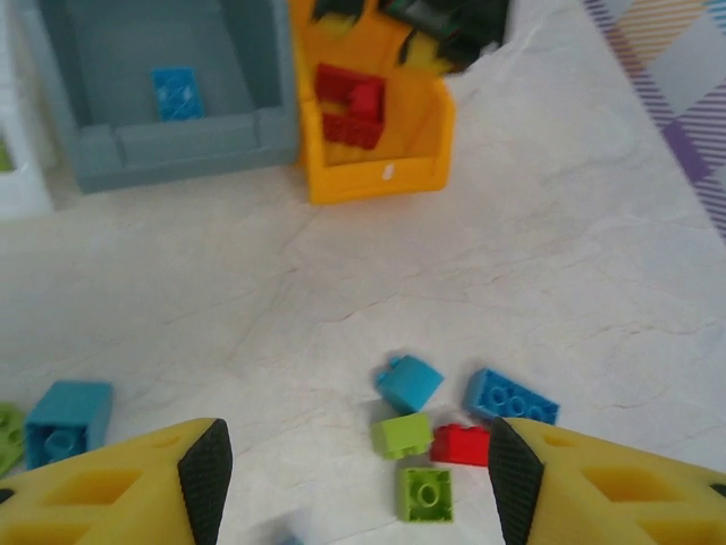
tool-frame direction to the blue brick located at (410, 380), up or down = Down.
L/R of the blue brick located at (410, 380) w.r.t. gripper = Right.
